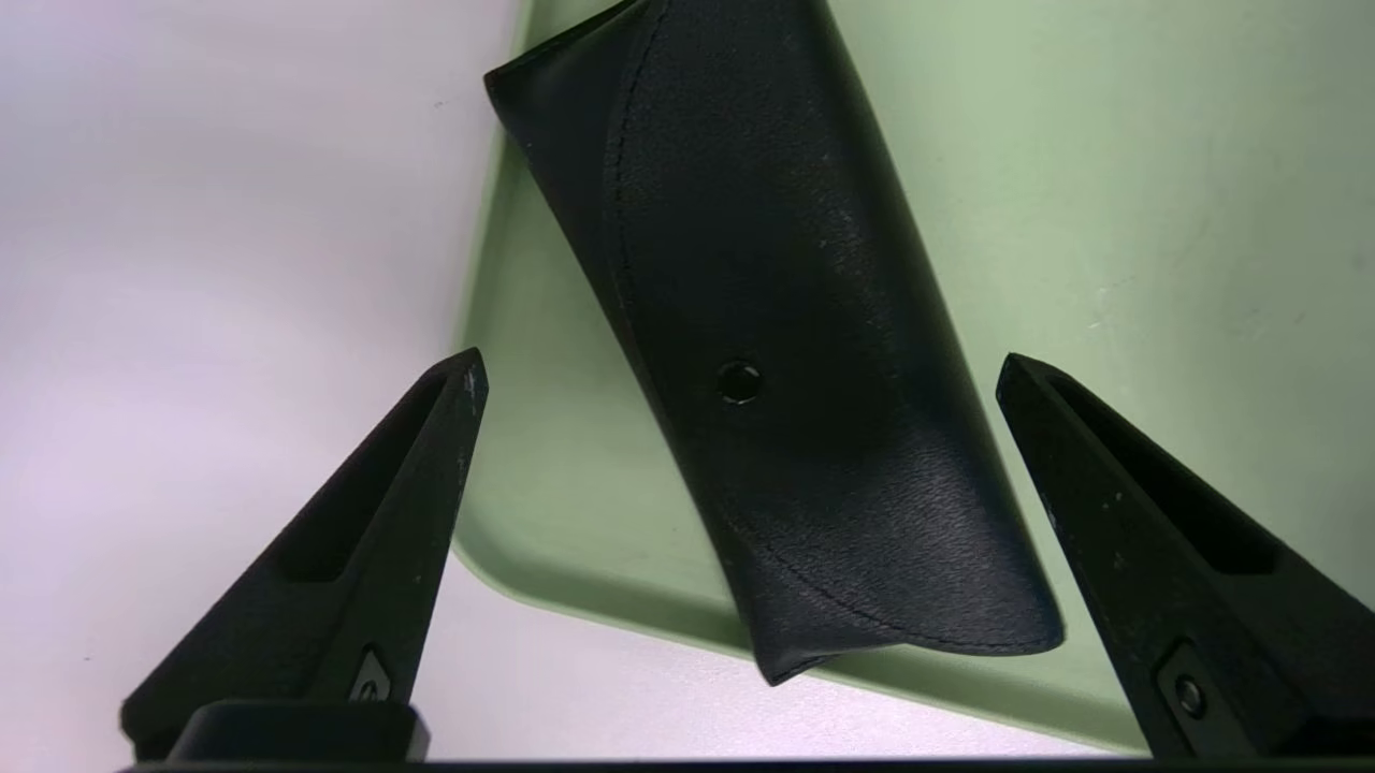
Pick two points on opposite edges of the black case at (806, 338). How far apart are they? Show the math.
Real span: about 6.4 cm
Edge pixels: (654, 409), (933, 280)
Span in pixels = sqrt((933 - 654)^2 + (409 - 280)^2) = 307 px
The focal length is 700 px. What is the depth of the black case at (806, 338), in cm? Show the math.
Depth = focal length * real span / span in pixels = 700 * 6.4 / 307 = 14.6 cm
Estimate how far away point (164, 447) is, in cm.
19.2
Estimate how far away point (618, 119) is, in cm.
13.4
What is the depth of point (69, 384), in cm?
18.9
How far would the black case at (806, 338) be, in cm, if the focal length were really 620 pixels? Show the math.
Depth = focal length * real span / span in pixels = 620 * 6.4 / 307 = 12.9 cm
